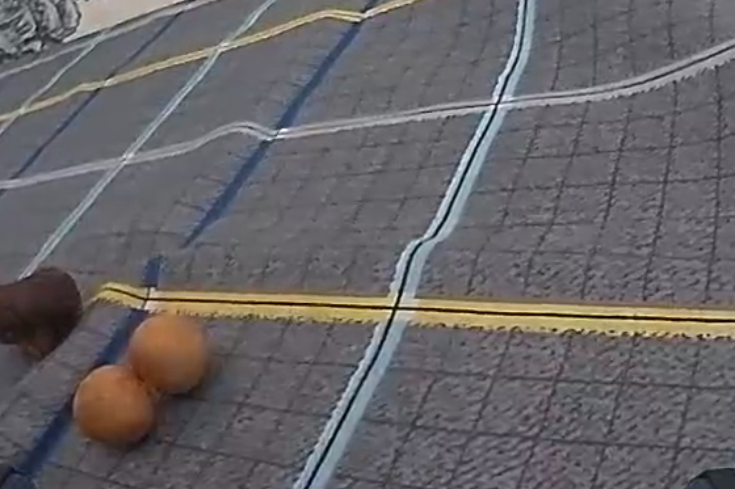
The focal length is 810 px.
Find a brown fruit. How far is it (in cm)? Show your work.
Location: (171, 357)
Edges: (133, 334), (208, 372)
Size in pixels = √((208 - 133)² + (372 - 334)²) = 84 px
True size ≈ 2.5 cm
Depth = focal length · true size / size in pixels = 810 · 2.5 / 84 = 24.1 cm
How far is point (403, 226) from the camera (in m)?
0.261
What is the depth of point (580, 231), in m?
0.224
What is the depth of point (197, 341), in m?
0.235
